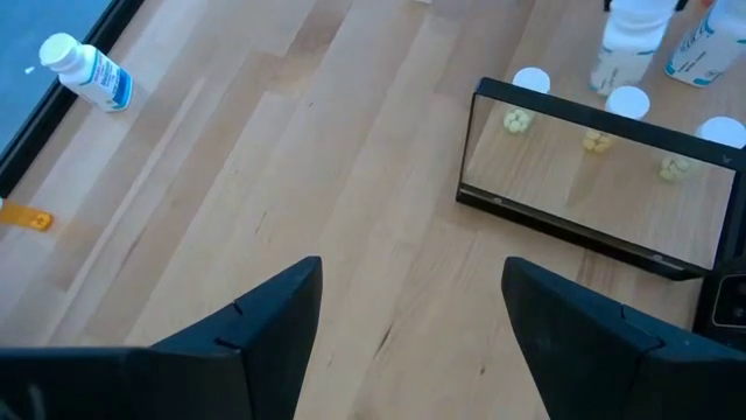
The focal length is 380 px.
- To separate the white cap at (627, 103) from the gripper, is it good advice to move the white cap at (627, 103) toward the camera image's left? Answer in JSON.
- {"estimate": "no"}
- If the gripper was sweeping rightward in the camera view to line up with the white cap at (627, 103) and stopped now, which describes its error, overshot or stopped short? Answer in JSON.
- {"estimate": "stopped short"}
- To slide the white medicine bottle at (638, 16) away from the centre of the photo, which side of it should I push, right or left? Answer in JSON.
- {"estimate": "left"}
